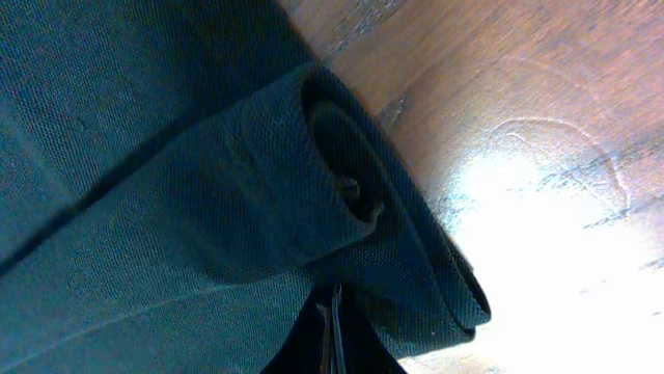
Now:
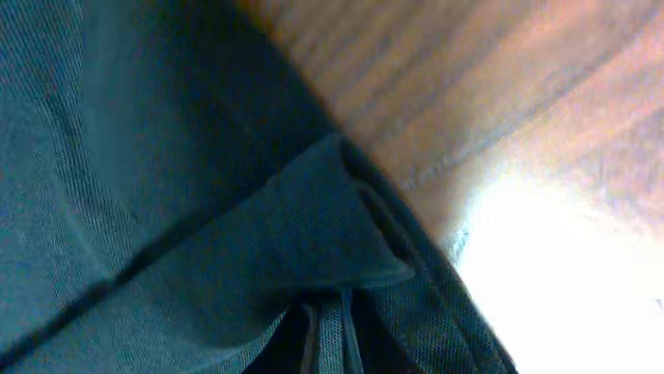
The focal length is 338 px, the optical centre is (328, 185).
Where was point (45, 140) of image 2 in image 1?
out of view
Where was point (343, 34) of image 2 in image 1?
out of view
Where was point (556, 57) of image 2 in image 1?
out of view
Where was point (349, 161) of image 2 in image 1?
[274, 23]
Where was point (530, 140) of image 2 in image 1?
out of view
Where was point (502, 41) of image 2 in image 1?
out of view
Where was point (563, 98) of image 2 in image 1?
out of view
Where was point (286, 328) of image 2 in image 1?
on the gripper
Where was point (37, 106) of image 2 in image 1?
out of view
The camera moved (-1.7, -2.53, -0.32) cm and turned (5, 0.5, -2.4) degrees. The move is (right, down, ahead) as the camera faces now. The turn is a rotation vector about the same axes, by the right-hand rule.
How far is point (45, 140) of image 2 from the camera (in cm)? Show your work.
In image 1: out of view, so can't triangulate
Depth by eye ≈ 9.6 cm
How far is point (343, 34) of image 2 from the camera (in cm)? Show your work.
In image 1: out of view, so can't triangulate
Depth by eye ≈ 7.5 cm
